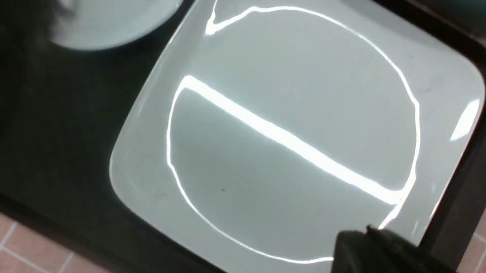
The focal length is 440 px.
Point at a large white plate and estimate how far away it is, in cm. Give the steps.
Location: (301, 122)
Edges: (160, 57), (433, 212)
Size in pixels = √((433 - 160)² + (212 - 57)²) = 314 px
Physical size ≈ 25.3 cm
Depth = focal length · physical size / size in pixels = 440 · 25.3 / 314 = 35.5 cm
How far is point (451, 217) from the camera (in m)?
0.360
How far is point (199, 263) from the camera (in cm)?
35.0
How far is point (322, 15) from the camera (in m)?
0.369
